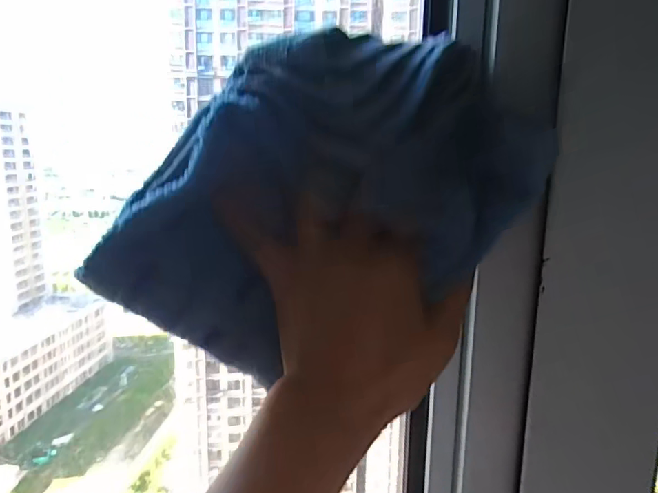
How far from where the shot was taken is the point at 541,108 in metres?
0.25

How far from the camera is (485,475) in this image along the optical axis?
30.2cm

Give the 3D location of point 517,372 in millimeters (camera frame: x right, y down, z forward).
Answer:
(103, 70, 282)

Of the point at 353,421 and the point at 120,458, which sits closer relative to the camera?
the point at 353,421

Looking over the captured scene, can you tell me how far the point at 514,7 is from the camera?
250mm

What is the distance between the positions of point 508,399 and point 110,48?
2.226 ft

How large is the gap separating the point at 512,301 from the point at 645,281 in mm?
77

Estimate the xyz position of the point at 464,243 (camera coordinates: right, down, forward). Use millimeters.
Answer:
(62, -1, 235)

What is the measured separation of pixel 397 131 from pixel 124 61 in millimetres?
611

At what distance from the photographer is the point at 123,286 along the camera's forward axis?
0.829 ft

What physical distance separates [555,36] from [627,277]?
0.466ft

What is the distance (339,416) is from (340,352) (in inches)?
1.12

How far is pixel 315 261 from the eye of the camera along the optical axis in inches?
9.97

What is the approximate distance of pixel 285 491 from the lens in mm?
212

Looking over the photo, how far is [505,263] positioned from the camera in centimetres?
27.4

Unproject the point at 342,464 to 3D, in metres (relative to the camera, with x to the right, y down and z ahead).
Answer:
(0.006, 0.097, 0.224)

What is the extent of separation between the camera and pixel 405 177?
224mm

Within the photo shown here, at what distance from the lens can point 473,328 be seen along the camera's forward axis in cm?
28.5

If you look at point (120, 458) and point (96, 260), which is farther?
point (120, 458)

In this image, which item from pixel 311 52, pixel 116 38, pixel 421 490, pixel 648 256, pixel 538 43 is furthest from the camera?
pixel 116 38

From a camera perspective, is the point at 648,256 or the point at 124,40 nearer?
the point at 648,256

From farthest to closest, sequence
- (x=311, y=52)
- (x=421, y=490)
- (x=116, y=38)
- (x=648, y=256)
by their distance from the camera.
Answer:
(x=116, y=38) → (x=421, y=490) → (x=648, y=256) → (x=311, y=52)

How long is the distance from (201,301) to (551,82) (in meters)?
0.21
